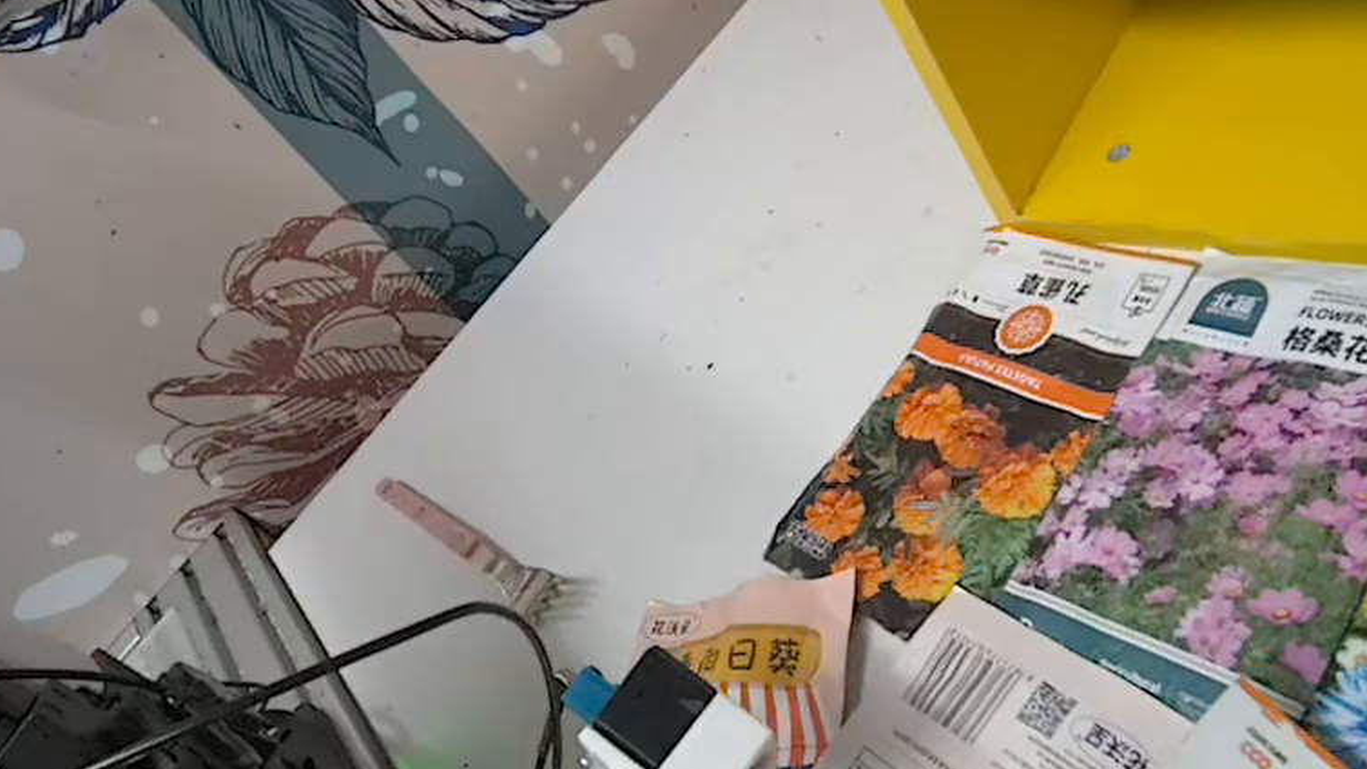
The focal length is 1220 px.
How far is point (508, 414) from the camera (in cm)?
68.1
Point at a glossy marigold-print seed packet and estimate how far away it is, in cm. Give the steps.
Pixel: (932, 490)
Opposite edges: (858, 603), (1101, 251)
Size in pixels = √((1101 - 858)² + (603 - 251)²) = 428 px
True size ≈ 16.7 cm
Depth = focal length · true size / size in pixels = 1220 · 16.7 / 428 = 47.6 cm
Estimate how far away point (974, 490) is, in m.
0.469
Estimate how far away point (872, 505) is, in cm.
49.1
